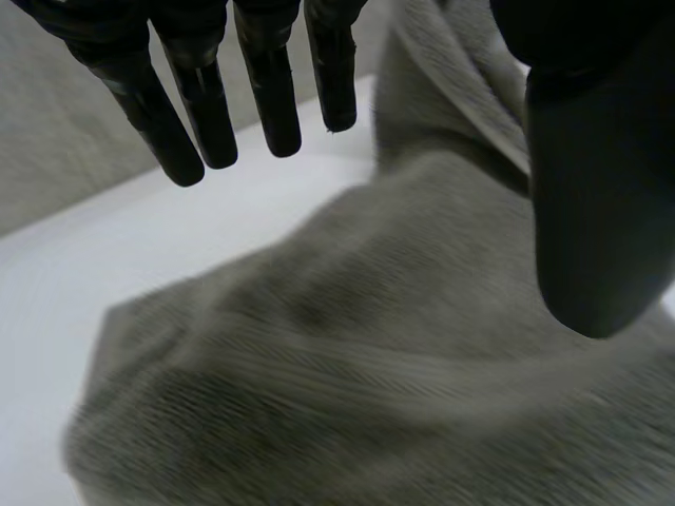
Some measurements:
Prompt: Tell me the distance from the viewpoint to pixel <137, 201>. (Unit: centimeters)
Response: 58.7

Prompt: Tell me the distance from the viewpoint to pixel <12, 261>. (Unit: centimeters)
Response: 51.1

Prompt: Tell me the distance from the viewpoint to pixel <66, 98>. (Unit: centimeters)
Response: 62.6

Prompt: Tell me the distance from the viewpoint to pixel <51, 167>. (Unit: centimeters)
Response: 63.3

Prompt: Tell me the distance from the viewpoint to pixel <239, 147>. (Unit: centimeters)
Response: 70.0

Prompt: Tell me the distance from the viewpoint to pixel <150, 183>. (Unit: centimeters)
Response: 64.8

